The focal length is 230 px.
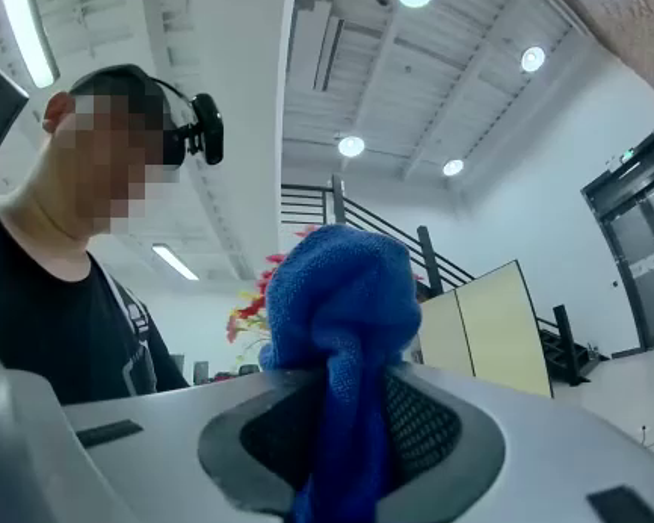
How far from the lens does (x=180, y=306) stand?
3.945 meters

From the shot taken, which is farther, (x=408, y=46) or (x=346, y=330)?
(x=408, y=46)

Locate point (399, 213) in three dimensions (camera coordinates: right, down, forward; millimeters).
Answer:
(1833, -1215, 5535)

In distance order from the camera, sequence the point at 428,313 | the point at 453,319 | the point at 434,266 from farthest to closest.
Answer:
the point at 434,266, the point at 428,313, the point at 453,319

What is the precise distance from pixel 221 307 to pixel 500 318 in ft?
14.089

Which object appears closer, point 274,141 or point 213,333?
point 274,141

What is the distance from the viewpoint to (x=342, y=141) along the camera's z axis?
422.2 cm

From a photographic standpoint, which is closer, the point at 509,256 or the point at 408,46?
the point at 408,46

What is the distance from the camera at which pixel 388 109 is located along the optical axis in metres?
4.334

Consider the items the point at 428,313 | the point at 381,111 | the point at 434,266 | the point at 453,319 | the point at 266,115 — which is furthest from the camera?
the point at 381,111

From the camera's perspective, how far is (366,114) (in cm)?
446.3

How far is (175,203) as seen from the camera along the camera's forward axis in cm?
236.9

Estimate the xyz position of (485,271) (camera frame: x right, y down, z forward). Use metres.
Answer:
(4.104, 0.297, 5.113)

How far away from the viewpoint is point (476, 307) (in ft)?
6.992

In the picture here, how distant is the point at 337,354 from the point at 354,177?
20.114 feet

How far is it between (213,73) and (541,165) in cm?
586.4

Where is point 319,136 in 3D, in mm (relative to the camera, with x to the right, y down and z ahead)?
(-233, -2952, 5021)

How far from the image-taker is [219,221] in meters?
2.803

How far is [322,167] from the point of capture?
5759 mm

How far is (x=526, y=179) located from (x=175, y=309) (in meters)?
7.780

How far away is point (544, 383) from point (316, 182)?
5608mm

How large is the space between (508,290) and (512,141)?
4768mm

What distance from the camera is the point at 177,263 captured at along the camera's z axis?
290.0cm
